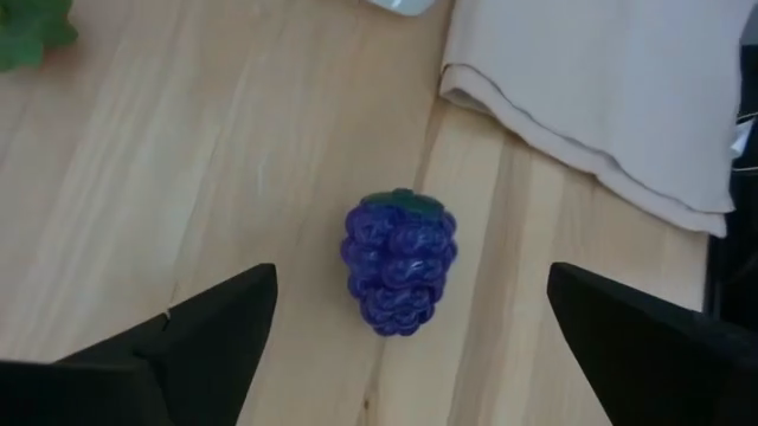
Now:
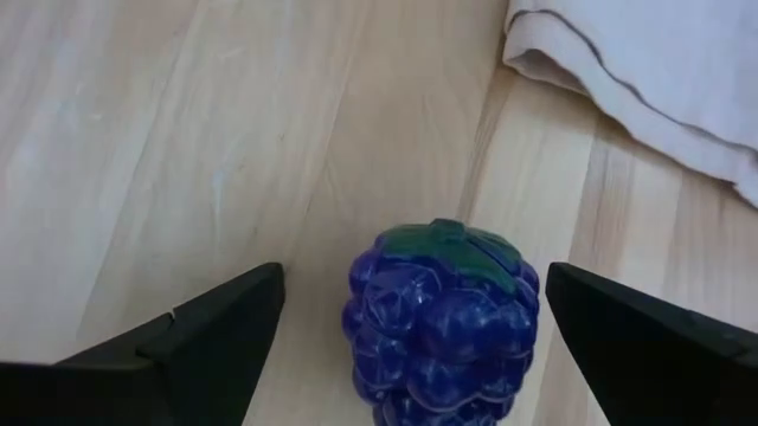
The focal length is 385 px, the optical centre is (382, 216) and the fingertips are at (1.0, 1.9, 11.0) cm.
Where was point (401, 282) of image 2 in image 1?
[376, 218]
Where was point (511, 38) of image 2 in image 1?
[443, 80]
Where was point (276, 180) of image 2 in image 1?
[295, 169]
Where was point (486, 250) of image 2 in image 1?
[424, 202]
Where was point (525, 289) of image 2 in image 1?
[445, 222]
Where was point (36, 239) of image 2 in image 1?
[149, 206]
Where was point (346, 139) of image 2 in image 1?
[338, 143]
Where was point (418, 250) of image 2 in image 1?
[386, 202]
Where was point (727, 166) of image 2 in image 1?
[592, 164]
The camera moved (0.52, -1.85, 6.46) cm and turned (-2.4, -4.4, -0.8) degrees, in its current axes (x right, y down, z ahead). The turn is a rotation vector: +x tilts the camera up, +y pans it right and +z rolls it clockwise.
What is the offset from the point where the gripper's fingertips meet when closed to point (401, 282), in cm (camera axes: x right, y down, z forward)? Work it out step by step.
Match in image 1: (376, 218)
Lens distortion: small
Corrected for the turn = (376, 218) rotated by (2.4, 4.4, 0.8) degrees = (406, 202)
Disparity in y = 202 − 282 = -80 px
Pixels from centre = 202 − 216 = -14 px
Depth = (focal length × move down − pixels from centre × move ahead) ÷ disparity = (385 × (-1.85) − (-14) × 6.46) ÷ (-80) = (-712.25 − (-90.44)) ÷ (-80) = -621.81 ÷ (-80) = 7.8 cm
Right of the camera = (x − centre x) × depth ÷ focal length = (401 − 382) × 7.8 ÷ 385 = 0.4 cm
Down from the camera = (y − centre y) × depth ÷ focal length = (282 − 216) × 7.8 ÷ 385 = 1.3 cm
Offset = (right, down, depth) − fingertips = (0.4, 1.3, 7.8) − (1.0, 1.9, 11.0) = (-0.6, -0.6, -3.2) cm
Between the fingers? maybe
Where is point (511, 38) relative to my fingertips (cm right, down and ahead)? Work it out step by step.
Match in image 1: (443, 80)
Lens distortion: small
Corrected for the turn = (443, 80) rotated by (2.4, 4.4, 0.8) degrees = (477, 60)
Disparity in x = 477 − 511 = -34 px
Pixels from centre = 477 − 382 = 95 px
Depth = (focal length × move right − pixels from centre × move ahead) ÷ disparity = (385 × 0.52 − 95 × 6.46) ÷ (-34) = (200.2 − 613.7) ÷ (-34) = -413.5 ÷ (-34) = 12.2 cm
Right of the camera = (x − centre x) × depth ÷ focal length = (511 − 382) × 12.2 ÷ 385 = 4.1 cm
Down from the camera = (y − centre y) × depth ÷ focal length = (38 − 216) × 12.2 ÷ 385 = -5.6 cm
Offset = (right, down, depth) − fingertips = (4.1, -5.6, 12.2) − (1.0, 1.9, 11.0) = (3.1, -7.5, 1.2) cm
Between the fingers? no
